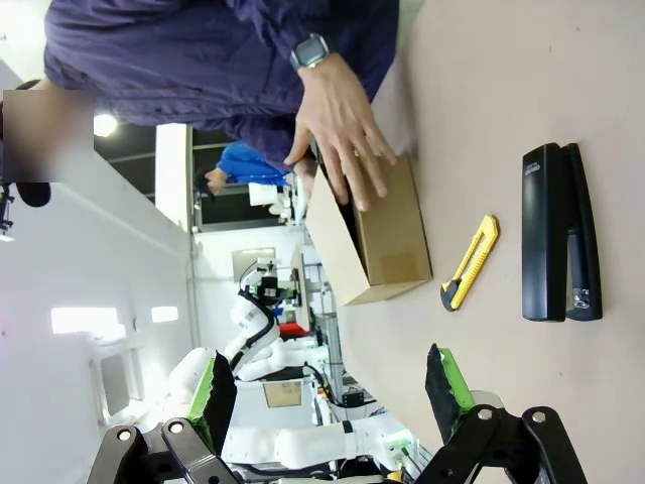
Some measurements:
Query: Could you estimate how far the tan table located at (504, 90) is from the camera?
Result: 270 millimetres
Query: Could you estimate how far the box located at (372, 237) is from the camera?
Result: 468 millimetres
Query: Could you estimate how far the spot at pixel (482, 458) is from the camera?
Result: 81 millimetres
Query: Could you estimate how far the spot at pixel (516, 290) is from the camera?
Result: 293 millimetres
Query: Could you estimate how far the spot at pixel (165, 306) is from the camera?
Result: 4481 millimetres
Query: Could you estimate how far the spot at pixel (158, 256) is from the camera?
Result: 4472 millimetres
